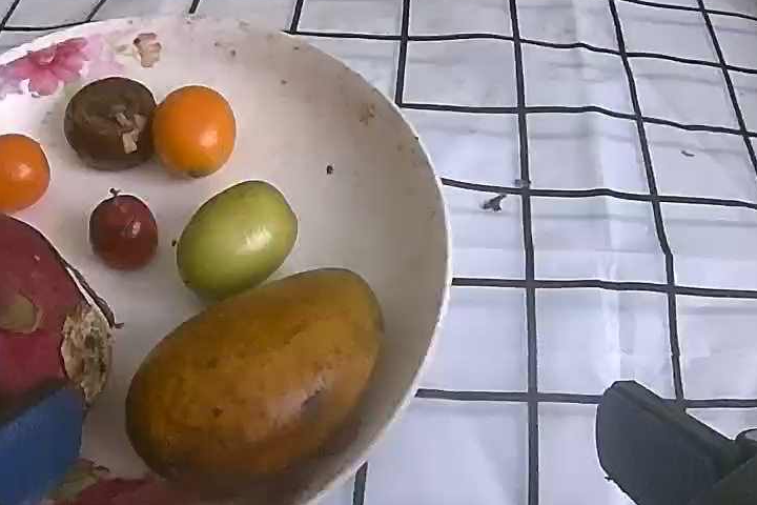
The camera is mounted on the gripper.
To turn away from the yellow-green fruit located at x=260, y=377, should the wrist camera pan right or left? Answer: right
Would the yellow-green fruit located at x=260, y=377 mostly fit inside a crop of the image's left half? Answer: yes
